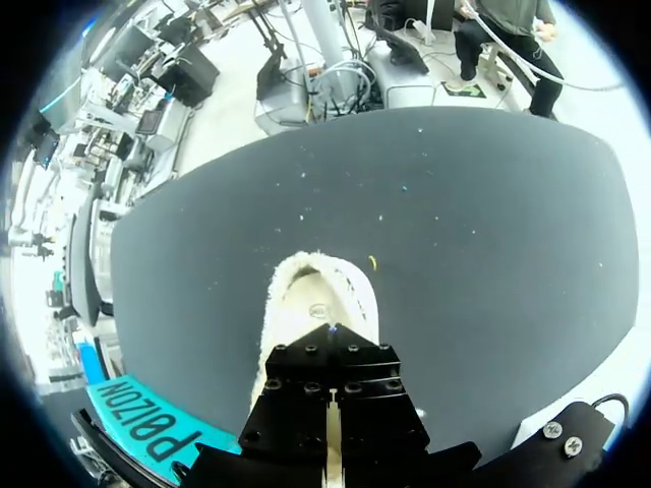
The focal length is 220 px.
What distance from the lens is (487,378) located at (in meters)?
0.140

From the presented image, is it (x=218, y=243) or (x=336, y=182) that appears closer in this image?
(x=336, y=182)

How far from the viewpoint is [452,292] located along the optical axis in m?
0.159

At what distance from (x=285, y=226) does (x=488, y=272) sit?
0.192 meters

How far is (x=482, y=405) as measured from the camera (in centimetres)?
13.6

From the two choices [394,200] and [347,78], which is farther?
[347,78]

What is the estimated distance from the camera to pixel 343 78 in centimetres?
71.7

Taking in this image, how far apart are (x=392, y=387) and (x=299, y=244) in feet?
0.487

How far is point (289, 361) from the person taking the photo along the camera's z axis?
74mm

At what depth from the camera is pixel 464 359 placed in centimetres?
15.0

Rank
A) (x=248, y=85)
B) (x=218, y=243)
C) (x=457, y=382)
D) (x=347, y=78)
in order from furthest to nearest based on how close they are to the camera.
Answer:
(x=248, y=85), (x=347, y=78), (x=218, y=243), (x=457, y=382)

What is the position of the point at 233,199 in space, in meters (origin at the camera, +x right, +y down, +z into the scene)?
(-0.109, -0.056, 0.217)

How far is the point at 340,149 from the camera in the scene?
19.3 cm

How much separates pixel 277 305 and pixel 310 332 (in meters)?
0.045

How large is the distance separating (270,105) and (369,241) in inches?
34.82

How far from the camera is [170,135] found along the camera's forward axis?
45.81 inches

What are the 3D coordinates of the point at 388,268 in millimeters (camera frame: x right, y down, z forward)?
(47, 16, 174)

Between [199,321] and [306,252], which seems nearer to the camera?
[306,252]

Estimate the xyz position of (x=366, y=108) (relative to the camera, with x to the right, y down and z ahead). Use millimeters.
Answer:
(165, -667, 843)

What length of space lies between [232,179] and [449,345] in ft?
0.925

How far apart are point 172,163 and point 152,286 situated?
5.060 ft

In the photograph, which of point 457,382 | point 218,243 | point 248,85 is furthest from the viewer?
point 248,85

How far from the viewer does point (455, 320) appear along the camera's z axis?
156mm
